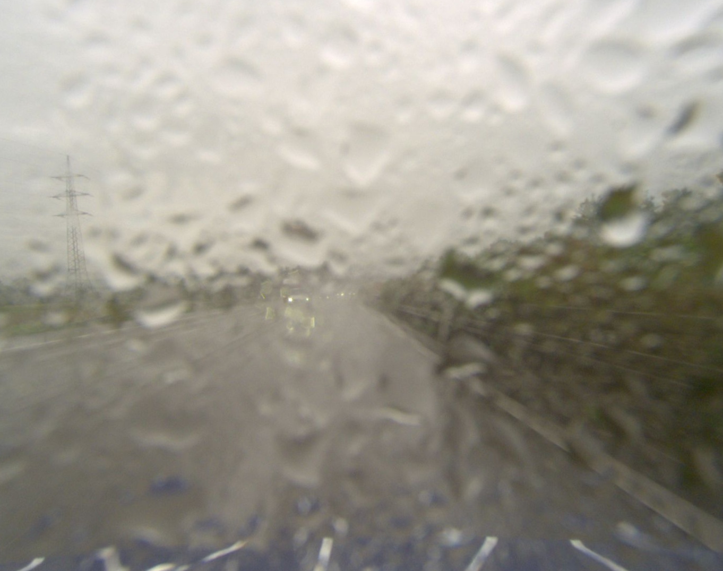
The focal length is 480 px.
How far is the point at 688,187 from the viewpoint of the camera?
47.3 meters

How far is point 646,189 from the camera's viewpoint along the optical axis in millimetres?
50405

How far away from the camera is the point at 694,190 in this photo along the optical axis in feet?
155

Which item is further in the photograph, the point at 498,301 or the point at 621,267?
the point at 498,301

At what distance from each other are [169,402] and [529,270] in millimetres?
7660

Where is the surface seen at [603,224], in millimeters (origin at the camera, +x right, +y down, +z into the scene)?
(29471, -7329, 62049)

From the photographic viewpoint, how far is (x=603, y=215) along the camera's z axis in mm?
62684

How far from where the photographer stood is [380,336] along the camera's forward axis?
542 inches

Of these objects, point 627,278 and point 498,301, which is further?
point 498,301

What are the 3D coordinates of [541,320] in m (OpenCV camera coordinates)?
(2.88, 0.59, 8.07)

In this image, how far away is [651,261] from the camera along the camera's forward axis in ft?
27.4

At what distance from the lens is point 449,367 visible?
1012 centimetres

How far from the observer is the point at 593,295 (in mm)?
8653

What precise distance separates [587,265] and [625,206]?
168 ft

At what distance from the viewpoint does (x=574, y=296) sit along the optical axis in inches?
343

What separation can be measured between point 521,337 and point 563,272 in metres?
1.55

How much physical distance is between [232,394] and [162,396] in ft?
3.86

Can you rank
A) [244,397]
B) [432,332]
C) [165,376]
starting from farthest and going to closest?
1. [432,332]
2. [165,376]
3. [244,397]

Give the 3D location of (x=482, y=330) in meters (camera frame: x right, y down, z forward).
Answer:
(2.44, 0.95, 10.21)

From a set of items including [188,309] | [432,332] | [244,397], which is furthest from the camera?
[188,309]

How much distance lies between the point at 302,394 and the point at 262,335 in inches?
463

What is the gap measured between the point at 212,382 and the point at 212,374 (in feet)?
3.21

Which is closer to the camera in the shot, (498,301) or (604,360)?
(604,360)
